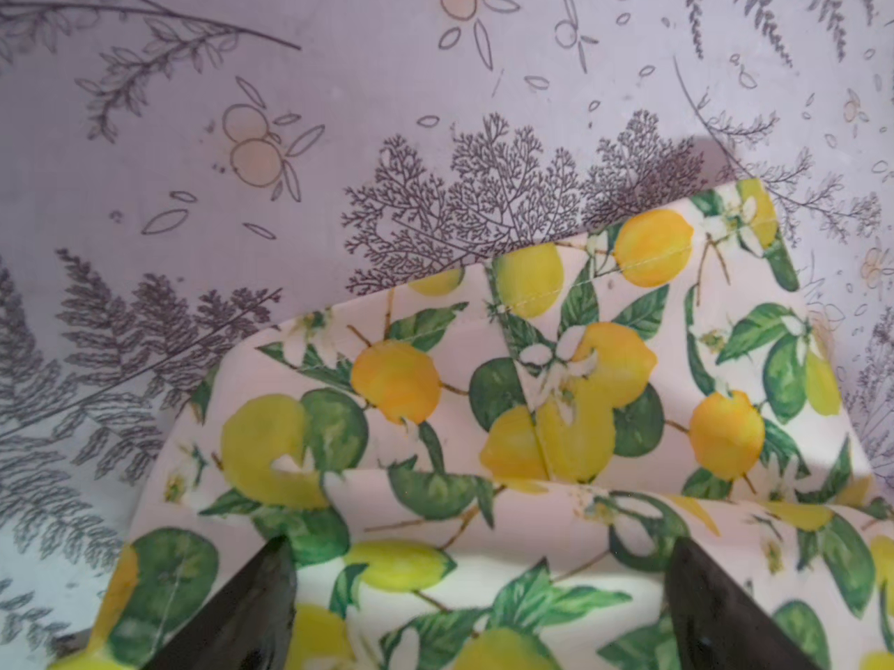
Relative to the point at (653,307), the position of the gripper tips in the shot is lower.
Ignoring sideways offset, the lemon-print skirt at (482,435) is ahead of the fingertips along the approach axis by 3 centimeters.
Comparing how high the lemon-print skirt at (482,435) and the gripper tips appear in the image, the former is higher.
